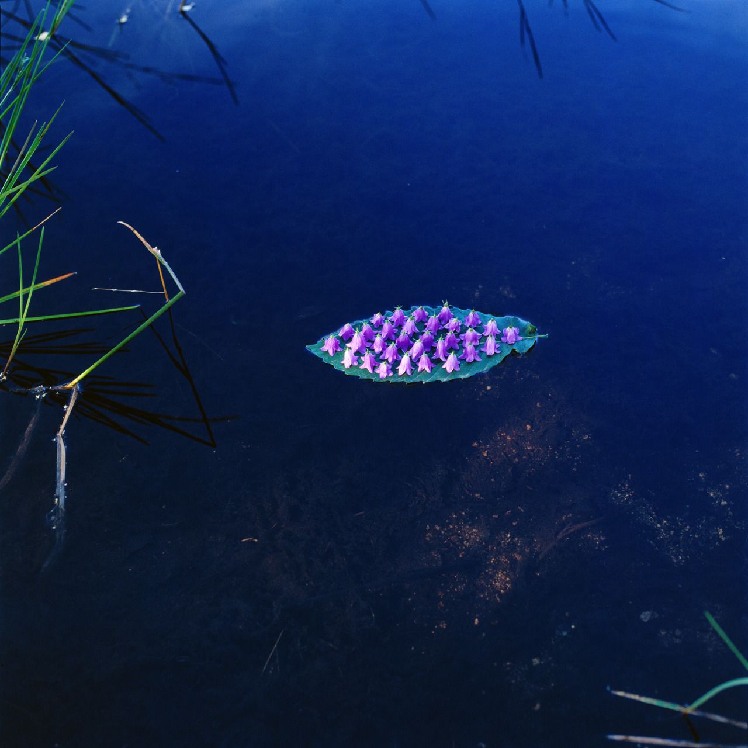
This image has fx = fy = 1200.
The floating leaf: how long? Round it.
0.17m
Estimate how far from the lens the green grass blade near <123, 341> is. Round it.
0.87m
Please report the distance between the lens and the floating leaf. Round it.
0.88m
